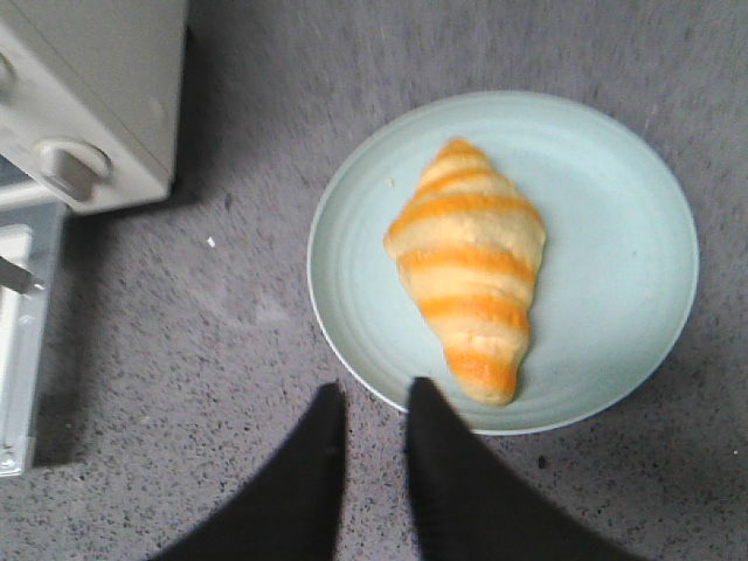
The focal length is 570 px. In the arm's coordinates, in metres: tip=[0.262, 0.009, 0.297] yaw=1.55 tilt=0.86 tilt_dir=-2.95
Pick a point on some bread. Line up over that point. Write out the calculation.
Bread: at (465, 240)
Where the gripper would land: (381, 423)
Offset right in the picture ~ 0.015 m
Offset up in the picture ~ 0.115 m
Picture right, in the arm's axes = (cos(yaw), sin(yaw)) = (cos(1.55), sin(1.55)) = (0.021, 1.000)
Picture up, in the arm's axes = (-sin(yaw), cos(yaw)) = (-1.000, 0.021)
Move = offset right * picture right + offset up * picture up = 0.015 * (0.021, 1.000) + 0.115 * (-1.000, 0.021) = (-0.115, 0.017) m
New position = tip + move = (0.262, 0.009) + (-0.115, 0.017) = (0.147, 0.026) m
Distance to move = sqrt((-0.115)**2 + 0.017**2) = 0.116 m
Lined up to begin with (within 0.02 m)? 0.116 >= 0.02, so no
